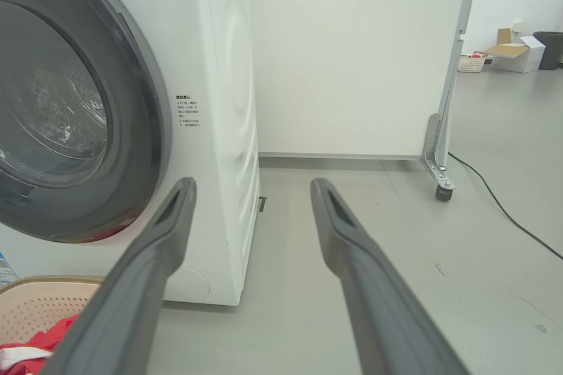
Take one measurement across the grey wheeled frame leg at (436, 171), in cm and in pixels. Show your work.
Physical span ~ 27.2 cm
Endpoints: (428, 123), (442, 200)
Span in the image = sqrt((442 - 428)**2 + (200 - 123)**2) = 78 px
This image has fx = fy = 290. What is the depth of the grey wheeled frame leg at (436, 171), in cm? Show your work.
Depth = focal length * physical span / span in the image = 290 * 27.2 / 78 = 101.1 cm
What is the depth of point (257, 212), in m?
0.987
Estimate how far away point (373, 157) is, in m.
1.107
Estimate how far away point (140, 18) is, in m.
0.367
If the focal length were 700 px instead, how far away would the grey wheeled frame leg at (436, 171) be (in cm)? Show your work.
Depth = focal length * physical span / span in the image = 700 * 27.2 / 78 = 244.1 cm
